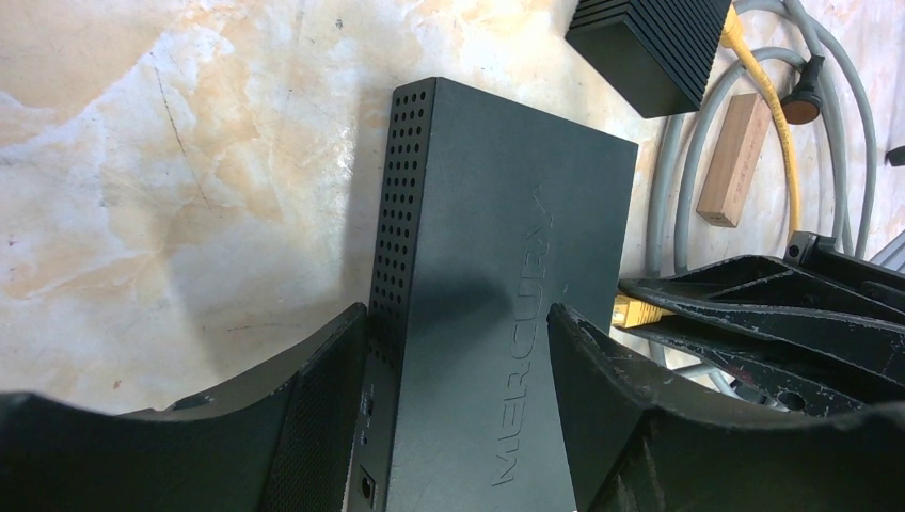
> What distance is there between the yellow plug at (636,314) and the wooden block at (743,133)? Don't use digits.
Thirteen centimetres.
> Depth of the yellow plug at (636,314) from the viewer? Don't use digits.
Twenty-two centimetres.
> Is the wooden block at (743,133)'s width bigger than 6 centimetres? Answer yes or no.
No.
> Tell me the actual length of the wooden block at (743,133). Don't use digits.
Eight centimetres.
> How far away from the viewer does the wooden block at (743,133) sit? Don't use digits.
Twenty-six centimetres.
